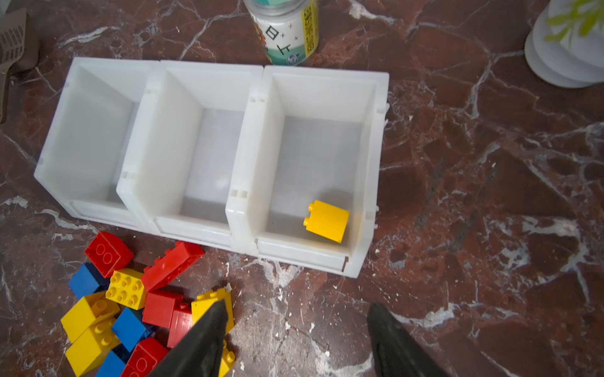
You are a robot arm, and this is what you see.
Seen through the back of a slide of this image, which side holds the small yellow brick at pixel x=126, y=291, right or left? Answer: right
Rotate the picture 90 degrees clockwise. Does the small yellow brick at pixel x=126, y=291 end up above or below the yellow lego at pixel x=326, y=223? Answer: above
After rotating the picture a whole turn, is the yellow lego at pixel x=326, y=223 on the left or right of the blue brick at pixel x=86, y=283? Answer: right
